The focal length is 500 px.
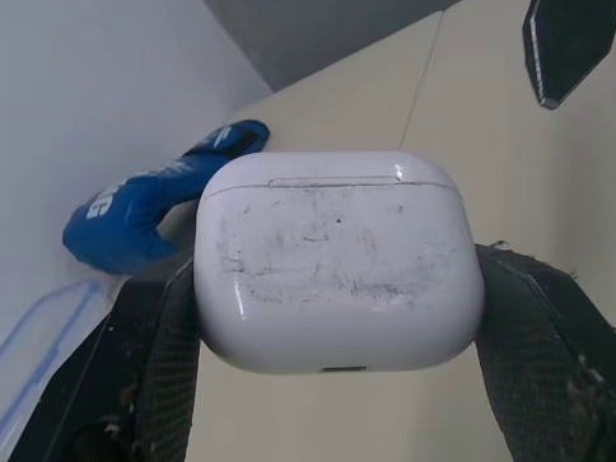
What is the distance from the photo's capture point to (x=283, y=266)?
0.085m

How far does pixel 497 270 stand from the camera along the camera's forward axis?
8.8cm

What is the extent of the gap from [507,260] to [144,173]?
0.552 meters

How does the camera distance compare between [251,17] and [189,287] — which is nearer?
[189,287]

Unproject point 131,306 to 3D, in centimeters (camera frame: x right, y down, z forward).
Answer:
(-2.6, 1.1, 7.5)

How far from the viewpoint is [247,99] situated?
0.943 m

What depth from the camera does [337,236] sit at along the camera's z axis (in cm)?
8.9

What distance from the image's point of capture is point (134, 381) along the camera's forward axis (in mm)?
61

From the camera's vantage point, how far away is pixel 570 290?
76mm

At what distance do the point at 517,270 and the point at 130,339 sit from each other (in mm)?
61

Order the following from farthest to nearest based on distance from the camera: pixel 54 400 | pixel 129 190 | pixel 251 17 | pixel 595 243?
pixel 251 17, pixel 129 190, pixel 595 243, pixel 54 400

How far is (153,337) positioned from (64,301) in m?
0.611

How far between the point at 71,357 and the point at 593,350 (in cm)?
6.7

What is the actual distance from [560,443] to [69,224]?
2.097ft

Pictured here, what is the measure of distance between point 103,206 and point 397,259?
21.31 inches

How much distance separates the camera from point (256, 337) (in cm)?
8.2

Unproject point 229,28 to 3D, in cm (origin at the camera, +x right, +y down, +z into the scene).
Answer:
(-14.9, -38.3, 94.3)

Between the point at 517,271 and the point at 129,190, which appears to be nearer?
the point at 517,271

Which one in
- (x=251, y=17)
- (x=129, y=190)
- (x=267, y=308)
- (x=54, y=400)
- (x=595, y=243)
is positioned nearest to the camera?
(x=54, y=400)

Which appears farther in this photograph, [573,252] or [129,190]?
[129,190]

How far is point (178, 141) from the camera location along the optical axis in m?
0.808

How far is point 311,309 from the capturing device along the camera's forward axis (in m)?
0.083

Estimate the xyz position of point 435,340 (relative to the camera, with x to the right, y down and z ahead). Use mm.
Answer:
(21, 18, 85)
